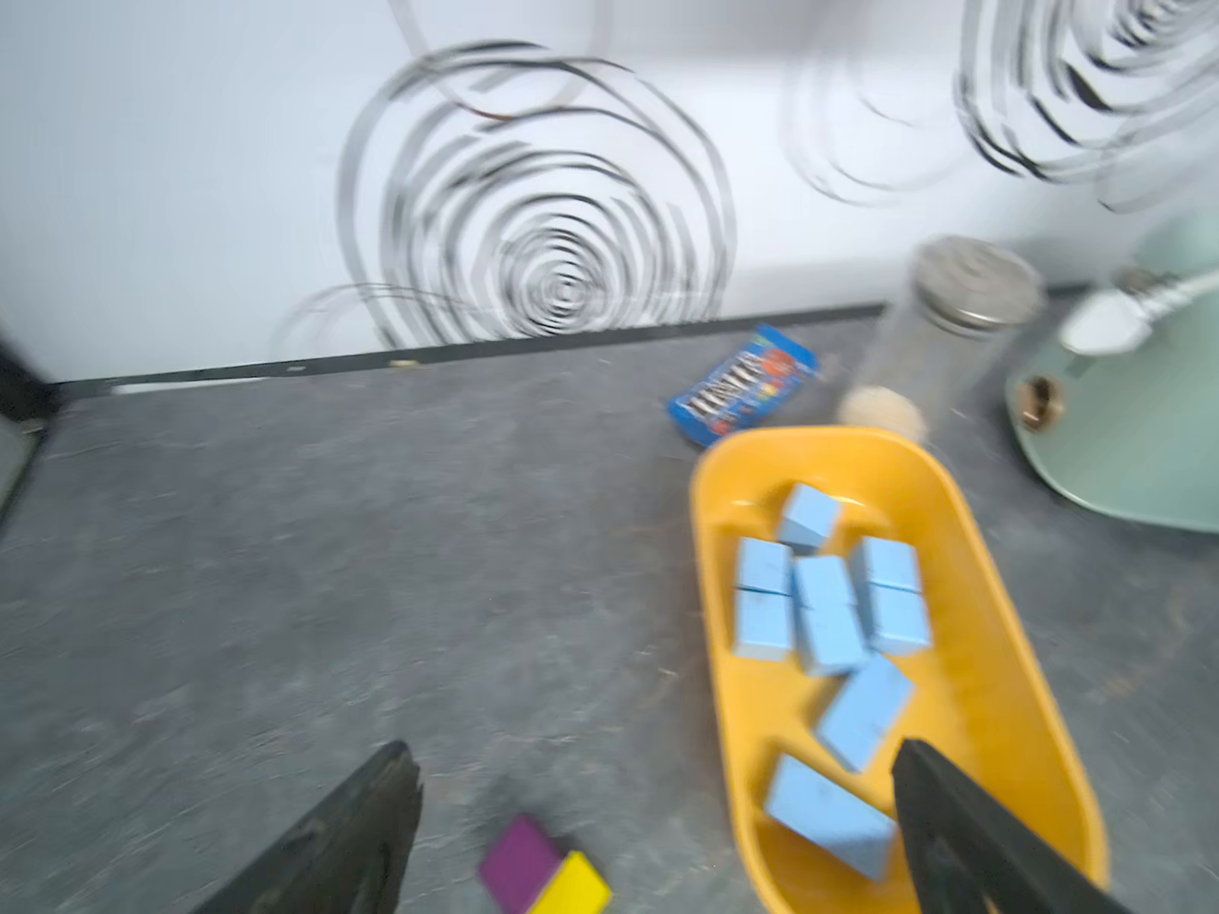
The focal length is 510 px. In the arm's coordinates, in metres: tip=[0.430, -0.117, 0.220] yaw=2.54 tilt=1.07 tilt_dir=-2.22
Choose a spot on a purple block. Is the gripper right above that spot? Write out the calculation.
Purple block: at (520, 860)
Going straight down, the gripper lands at: (619, 805)
Gap right in the picture ≈ -0.046 m
Gap up in the picture ≈ -0.021 m
Picture right, in the arm's axes = (cos(yaw), sin(yaw)) = (cos(2.54), sin(2.54)) = (-0.824, 0.566)
Picture up, in the arm's axes = (-sin(yaw), cos(yaw)) = (-0.566, -0.824)
Move = gap right * picture right + gap up * picture up = -0.046 * (-0.824, 0.566) + (-0.021) * (-0.566, -0.824) = (0.050, -0.009) m
New position = tip + move = (0.430, -0.117) + (0.050, -0.009) = (0.480, -0.126) m
Distance to move = sqrt(0.050^2 + (-0.009)^2) = 0.051 m
Lined up (within 0.02 m)? 0.051 >= 0.02, so no
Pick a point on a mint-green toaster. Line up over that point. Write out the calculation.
Mint-green toaster: at (1207, 426)
Going straight down, the gripper lands at: (619, 805)
Gap right in the picture ≈ 0.336 m
Gap up in the picture ≈ 0.171 m
Picture right, in the arm's axes = (cos(yaw), sin(yaw)) = (cos(2.54), sin(2.54)) = (-0.824, 0.566)
Picture up, in the arm's axes = (-sin(yaw), cos(yaw)) = (-0.566, -0.824)
Move = gap right * picture right + gap up * picture up = 0.336 * (-0.824, 0.566) + 0.171 * (-0.566, -0.824) = (-0.374, 0.049) m
New position = tip + move = (0.430, -0.117) + (-0.374, 0.049) = (0.056, -0.068) m
Distance to move = sqrt((-0.374)^2 + 0.049^2) = 0.377 m
Lined up to begin with (within 0.02 m)? 0.377 >= 0.02, so no
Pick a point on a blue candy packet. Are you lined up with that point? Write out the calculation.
Blue candy packet: at (741, 385)
Going straight down, the gripper lands at: (619, 805)
Gap right in the picture ≈ 0.091 m
Gap up in the picture ≈ 0.274 m
Picture right, in the arm's axes = (cos(yaw), sin(yaw)) = (cos(2.54), sin(2.54)) = (-0.824, 0.566)
Picture up, in the arm's axes = (-sin(yaw), cos(yaw)) = (-0.566, -0.824)
Move = gap right * picture right + gap up * picture up = 0.091 * (-0.824, 0.566) + 0.274 * (-0.566, -0.824) = (-0.230, -0.174) m
New position = tip + move = (0.430, -0.117) + (-0.230, -0.174) = (0.200, -0.291) m
Distance to move = sqrt((-0.230)^2 + (-0.174)^2) = 0.288 m
Lined up (within 0.02 m)? 0.288 >= 0.02, so no
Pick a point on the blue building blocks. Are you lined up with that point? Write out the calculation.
Blue building blocks: at (830, 625)
Going straight down, the gripper lands at: (619, 805)
Gap right in the picture ≈ 0.119 m
Gap up in the picture ≈ 0.081 m
Picture right, in the arm's axes = (cos(yaw), sin(yaw)) = (cos(2.54), sin(2.54)) = (-0.824, 0.566)
Picture up, in the arm's axes = (-sin(yaw), cos(yaw)) = (-0.566, -0.824)
Move = gap right * picture right + gap up * picture up = 0.119 * (-0.824, 0.566) + 0.081 * (-0.566, -0.824) = (-0.144, 0.001) m
New position = tip + move = (0.430, -0.117) + (-0.144, 0.001) = (0.286, -0.116) m
Distance to move = sqrt((-0.144)^2 + 0.001^2) = 0.144 m
Lined up (within 0.02 m)? 0.144 >= 0.02, so no
